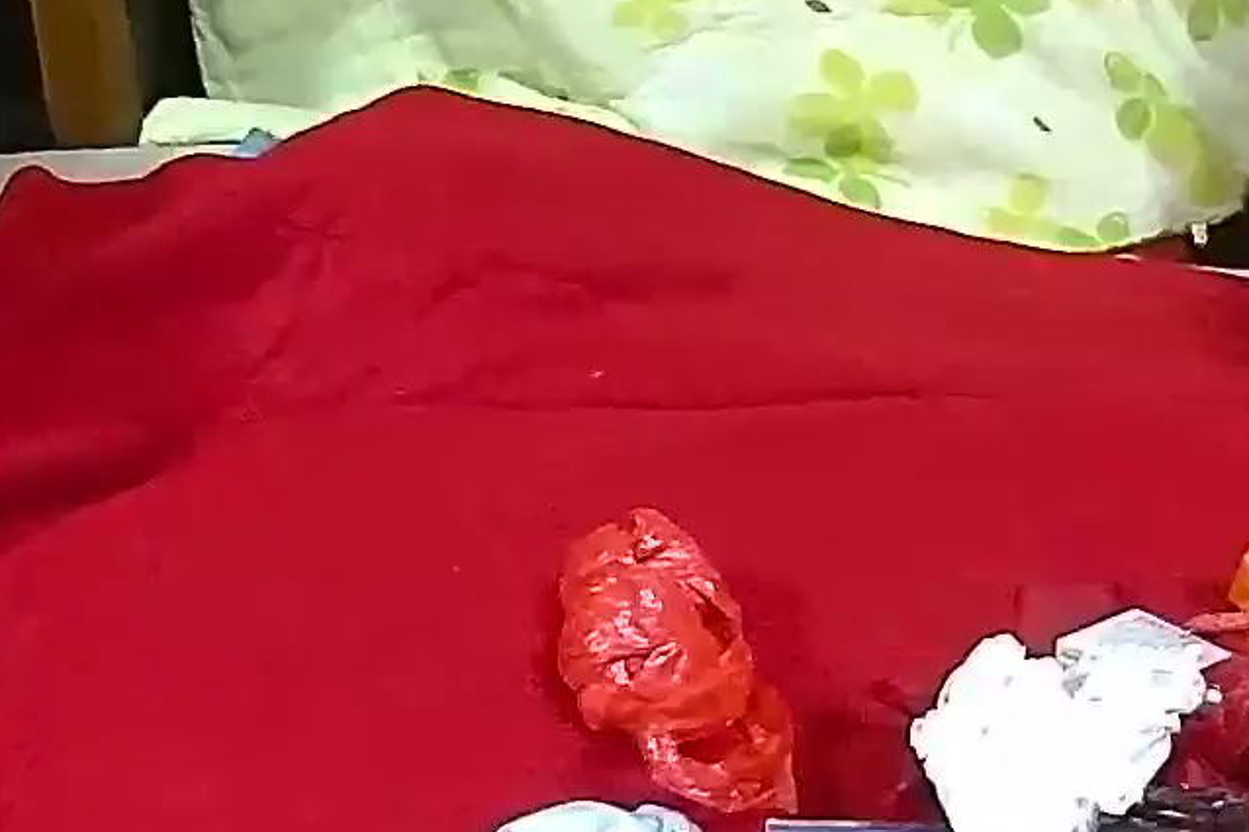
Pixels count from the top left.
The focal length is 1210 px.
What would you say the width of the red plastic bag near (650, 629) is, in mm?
About 55 millimetres
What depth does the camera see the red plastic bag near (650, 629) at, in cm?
About 37.4 centimetres
